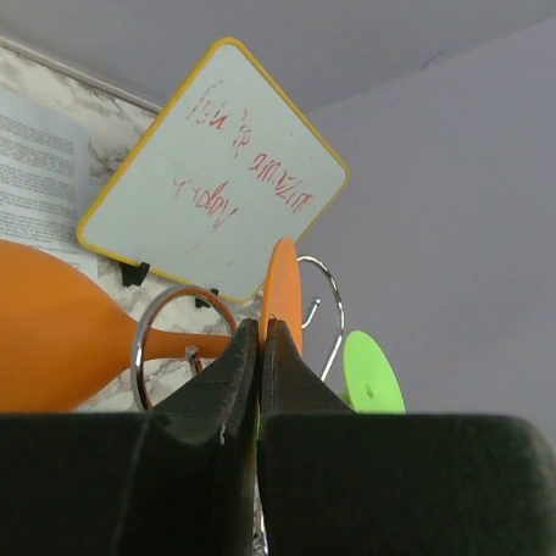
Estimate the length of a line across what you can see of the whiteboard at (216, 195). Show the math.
Actual size ≈ 27.7 cm
Opposite edges: (158, 273), (289, 100)
Size in pixels = √((289 − 158)² + (273 − 100)²) = 217 px
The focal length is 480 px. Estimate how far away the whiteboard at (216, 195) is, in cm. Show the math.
Distance from the camera = focal length × actual size / size in pixels = 480 × 27.7 / 217 = 61.3 cm
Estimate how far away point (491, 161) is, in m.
0.812
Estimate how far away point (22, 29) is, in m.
0.537
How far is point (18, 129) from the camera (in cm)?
51.2
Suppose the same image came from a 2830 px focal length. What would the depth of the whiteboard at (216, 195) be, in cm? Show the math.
Distance from the camera = focal length × actual size / size in pixels = 2830 × 27.7 / 217 = 361.2 cm
